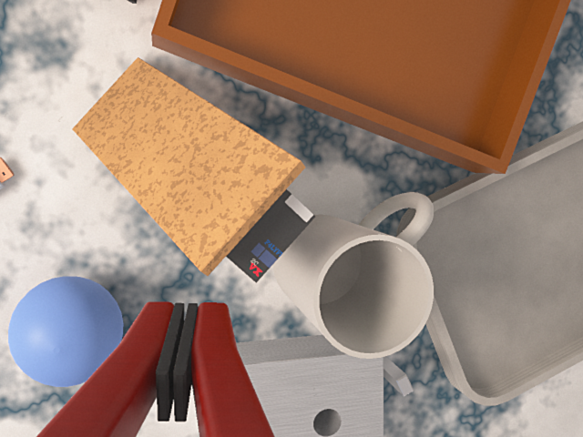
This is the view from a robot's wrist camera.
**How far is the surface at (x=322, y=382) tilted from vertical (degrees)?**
90 deg

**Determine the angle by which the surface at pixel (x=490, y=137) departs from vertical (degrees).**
0 deg

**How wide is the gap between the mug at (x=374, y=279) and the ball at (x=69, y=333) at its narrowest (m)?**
0.107 metres

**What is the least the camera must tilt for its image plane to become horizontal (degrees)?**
16 deg

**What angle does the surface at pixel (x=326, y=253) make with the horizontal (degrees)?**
89 deg

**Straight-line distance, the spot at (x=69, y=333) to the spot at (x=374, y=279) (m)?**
0.199 metres

